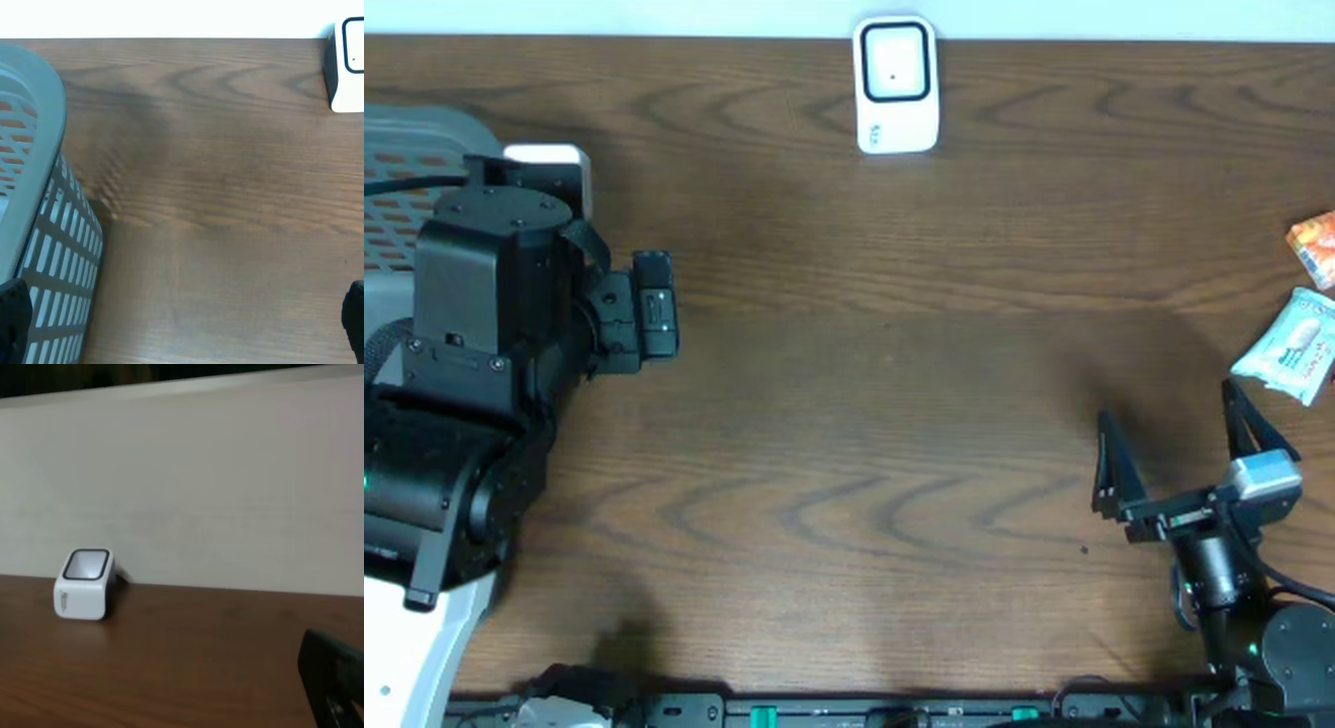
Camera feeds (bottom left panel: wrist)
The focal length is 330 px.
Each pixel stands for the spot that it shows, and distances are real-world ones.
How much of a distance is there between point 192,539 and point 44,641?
31.9 cm

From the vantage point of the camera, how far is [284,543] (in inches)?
24.37

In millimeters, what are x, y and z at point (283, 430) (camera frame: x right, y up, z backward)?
(160, 187, -561)

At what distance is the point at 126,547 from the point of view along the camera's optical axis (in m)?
0.65

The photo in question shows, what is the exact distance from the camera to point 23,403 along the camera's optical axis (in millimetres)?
584

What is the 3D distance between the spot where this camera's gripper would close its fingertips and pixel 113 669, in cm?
35.7

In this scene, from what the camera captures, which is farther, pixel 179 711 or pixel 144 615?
pixel 144 615

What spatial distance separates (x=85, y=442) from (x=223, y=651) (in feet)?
1.42

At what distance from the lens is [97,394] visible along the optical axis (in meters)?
0.57

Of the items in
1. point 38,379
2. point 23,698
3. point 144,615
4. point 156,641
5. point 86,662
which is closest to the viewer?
point 23,698

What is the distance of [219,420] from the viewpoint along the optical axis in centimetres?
56.5

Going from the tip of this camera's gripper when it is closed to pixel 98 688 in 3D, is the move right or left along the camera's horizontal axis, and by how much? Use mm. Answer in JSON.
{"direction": "left", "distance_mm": 84}

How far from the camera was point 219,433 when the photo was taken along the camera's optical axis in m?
0.57

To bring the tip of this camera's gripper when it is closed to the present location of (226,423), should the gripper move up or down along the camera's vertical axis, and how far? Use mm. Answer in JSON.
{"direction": "up", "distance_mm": 238}

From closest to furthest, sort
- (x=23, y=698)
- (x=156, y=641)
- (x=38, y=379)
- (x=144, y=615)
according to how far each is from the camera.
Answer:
(x=23, y=698) → (x=156, y=641) → (x=144, y=615) → (x=38, y=379)

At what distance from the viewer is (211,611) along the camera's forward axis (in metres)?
0.57

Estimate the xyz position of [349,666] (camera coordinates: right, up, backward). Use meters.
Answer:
(0.038, -0.028, -0.083)

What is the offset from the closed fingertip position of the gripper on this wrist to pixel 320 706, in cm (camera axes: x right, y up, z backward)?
(5.2, -0.8, 0.0)

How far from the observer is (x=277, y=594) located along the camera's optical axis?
2.094 ft

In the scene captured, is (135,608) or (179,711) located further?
(135,608)

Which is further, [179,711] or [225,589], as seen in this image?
[225,589]

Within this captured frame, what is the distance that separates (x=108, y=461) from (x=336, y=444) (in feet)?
1.24

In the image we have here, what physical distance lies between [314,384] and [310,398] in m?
0.02

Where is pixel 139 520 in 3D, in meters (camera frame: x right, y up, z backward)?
(-0.082, 0.050, -0.631)

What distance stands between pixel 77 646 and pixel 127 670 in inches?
3.59

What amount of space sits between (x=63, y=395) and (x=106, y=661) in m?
0.47

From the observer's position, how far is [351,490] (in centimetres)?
58.2
